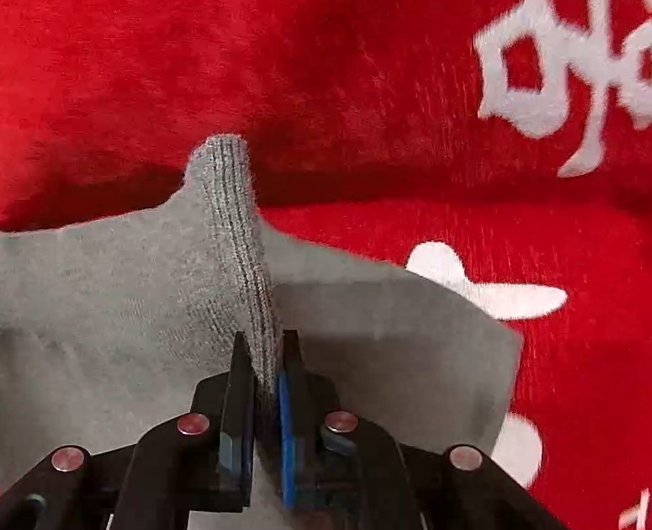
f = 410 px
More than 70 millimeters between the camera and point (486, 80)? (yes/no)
Yes.
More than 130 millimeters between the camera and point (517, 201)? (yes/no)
Yes.
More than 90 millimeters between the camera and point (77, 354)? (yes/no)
Yes.
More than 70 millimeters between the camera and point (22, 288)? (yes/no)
Yes.
